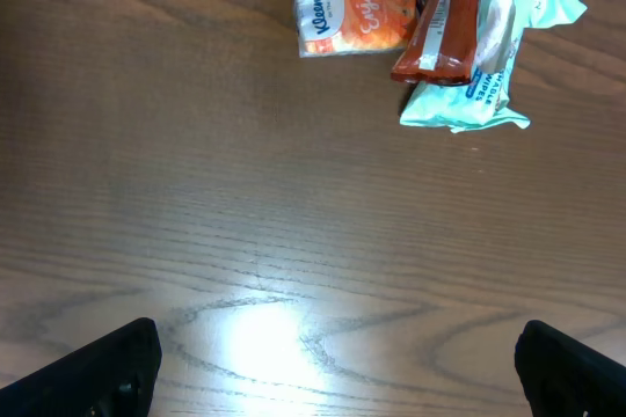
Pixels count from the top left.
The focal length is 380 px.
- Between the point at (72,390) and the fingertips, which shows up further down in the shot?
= the point at (72,390)
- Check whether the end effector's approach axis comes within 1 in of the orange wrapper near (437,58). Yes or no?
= no
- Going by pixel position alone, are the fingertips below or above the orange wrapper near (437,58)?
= below
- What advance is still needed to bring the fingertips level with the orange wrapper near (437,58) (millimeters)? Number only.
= 163
